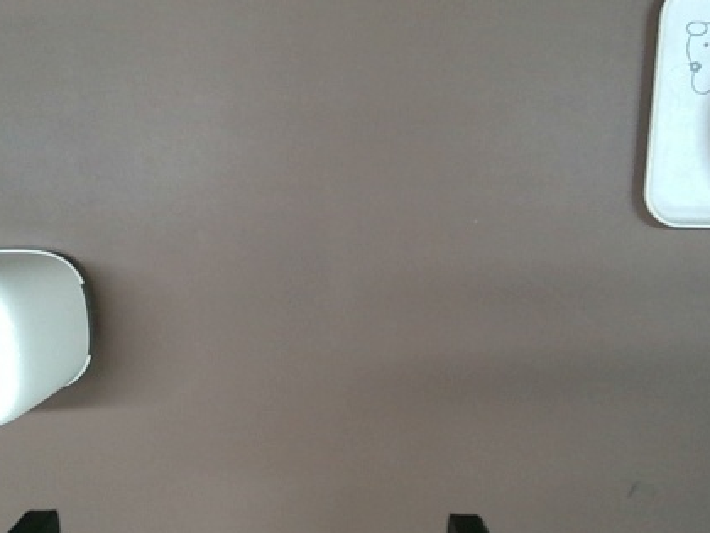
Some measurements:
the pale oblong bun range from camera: No pale oblong bun in this image
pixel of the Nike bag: Can't see any Nike bag
camera range to the surface at (x=489, y=513): 26.2 inches
tray (x, y): (x=693, y=146)
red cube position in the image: Not in the image
